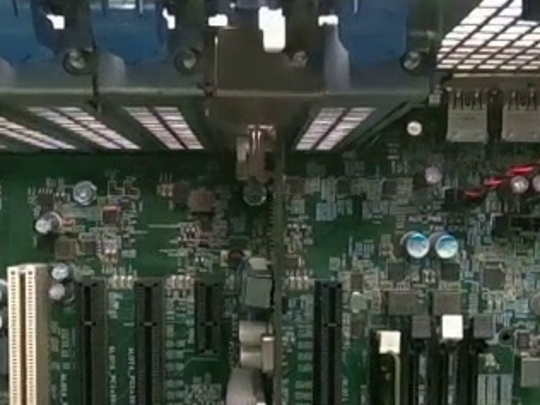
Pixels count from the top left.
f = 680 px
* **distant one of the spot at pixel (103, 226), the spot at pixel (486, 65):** the spot at pixel (103, 226)
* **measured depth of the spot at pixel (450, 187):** 0.23 m
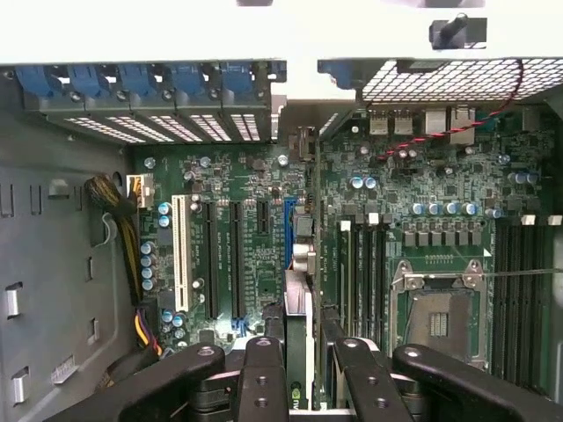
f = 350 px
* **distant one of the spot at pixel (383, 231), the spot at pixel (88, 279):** the spot at pixel (383, 231)
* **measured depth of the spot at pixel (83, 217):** 0.20 m
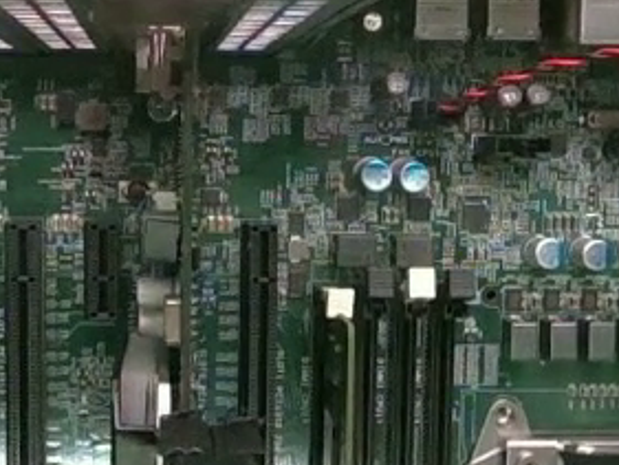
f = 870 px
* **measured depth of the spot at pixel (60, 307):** 0.22 m
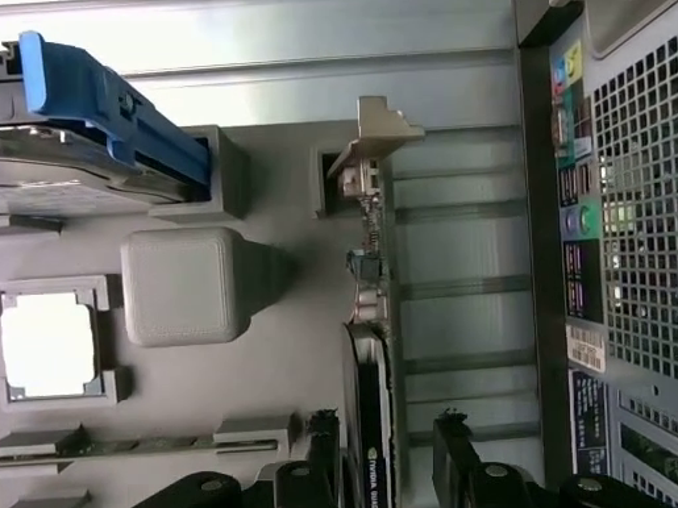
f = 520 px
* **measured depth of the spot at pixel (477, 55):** 0.27 m
